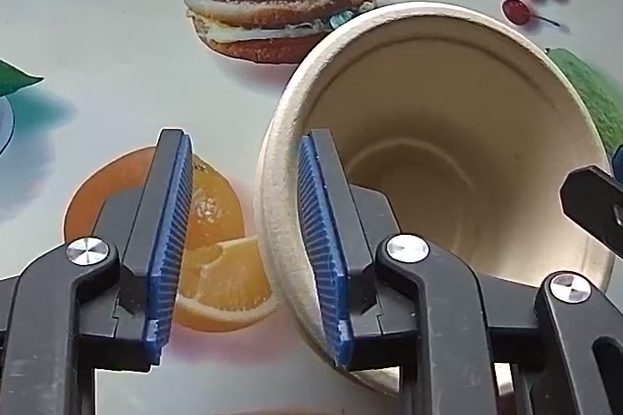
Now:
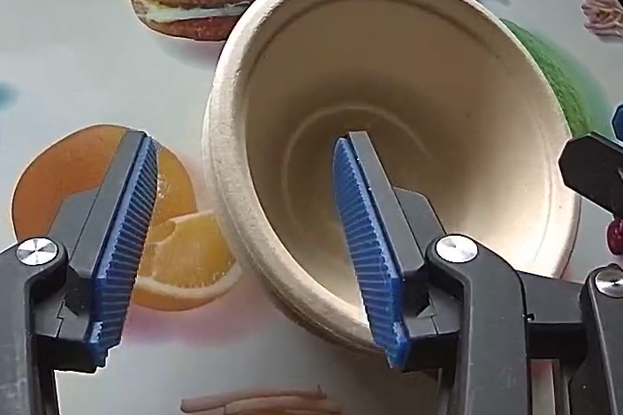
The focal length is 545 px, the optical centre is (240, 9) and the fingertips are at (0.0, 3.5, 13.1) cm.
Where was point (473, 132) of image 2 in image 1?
[520, 173]
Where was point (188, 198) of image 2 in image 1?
[237, 223]
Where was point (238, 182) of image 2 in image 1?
[283, 210]
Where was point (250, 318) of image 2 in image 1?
[283, 342]
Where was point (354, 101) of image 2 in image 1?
[408, 138]
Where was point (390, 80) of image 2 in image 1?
[445, 119]
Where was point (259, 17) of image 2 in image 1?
[324, 57]
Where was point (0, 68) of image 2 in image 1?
[58, 83]
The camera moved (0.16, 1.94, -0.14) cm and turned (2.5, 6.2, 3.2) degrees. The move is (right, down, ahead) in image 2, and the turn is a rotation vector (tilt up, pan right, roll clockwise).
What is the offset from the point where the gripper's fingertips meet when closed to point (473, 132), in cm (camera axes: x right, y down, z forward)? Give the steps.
Match in image 1: (520, 173)
Lens distortion: too large to triangulate
Depth by eye: about 18.0 cm
Right of the camera: about 8.4 cm
Down from the camera: about 4.4 cm
From the fingertips = (right, down, depth) - fingertips = (8.4, 4.4, 18.0) - (0.0, 3.5, 13.1) = (8.4, 0.9, 4.9) cm
Between the fingers? no
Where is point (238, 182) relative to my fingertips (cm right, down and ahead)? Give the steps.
Match in image 1: (283, 210)
Lens distortion: too large to triangulate
Depth by eye: about 13.0 cm
Right of the camera: about -0.1 cm
Down from the camera: about 4.3 cm
From the fingertips = (right, down, depth) - fingertips = (-0.1, 4.3, 13.0) - (0.0, 3.5, 13.1) = (-0.1, 0.8, -0.1) cm
Between the fingers? yes
